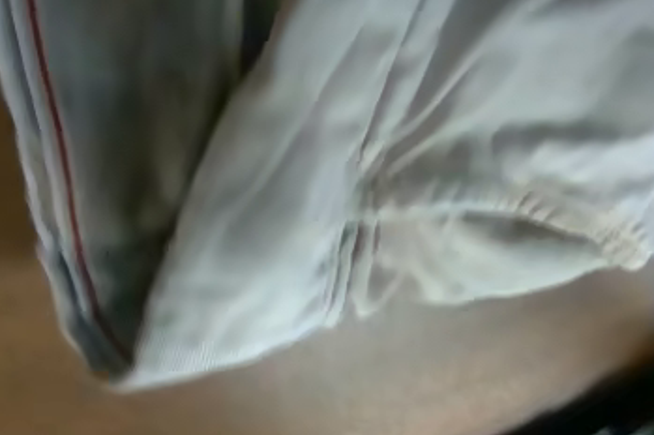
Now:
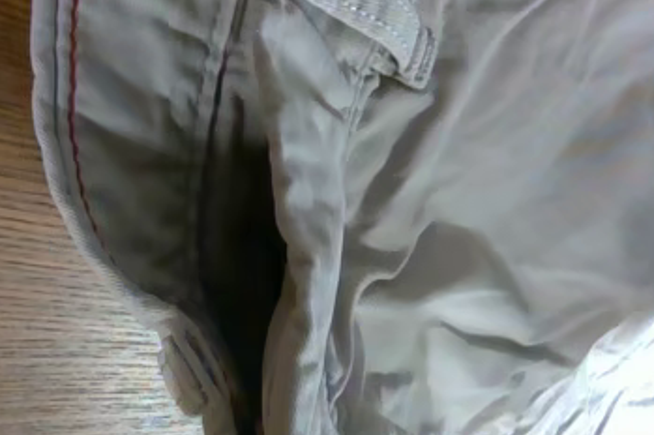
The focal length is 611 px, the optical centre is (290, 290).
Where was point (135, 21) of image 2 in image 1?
out of view
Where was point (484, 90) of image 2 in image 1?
out of view
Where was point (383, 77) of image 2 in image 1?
out of view
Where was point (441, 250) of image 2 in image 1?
out of view
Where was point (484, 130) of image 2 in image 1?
out of view
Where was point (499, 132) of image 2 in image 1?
out of view
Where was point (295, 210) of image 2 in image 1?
out of view
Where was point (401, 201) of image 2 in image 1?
out of view
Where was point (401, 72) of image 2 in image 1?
out of view
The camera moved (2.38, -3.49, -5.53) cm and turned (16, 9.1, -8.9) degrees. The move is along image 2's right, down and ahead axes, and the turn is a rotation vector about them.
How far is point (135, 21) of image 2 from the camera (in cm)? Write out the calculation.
Match in image 1: out of view, so can't triangulate
Estimated depth ≈ 11.7 cm
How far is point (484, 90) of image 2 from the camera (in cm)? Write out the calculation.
Match in image 1: out of view, so can't triangulate
Estimated depth ≈ 17.3 cm
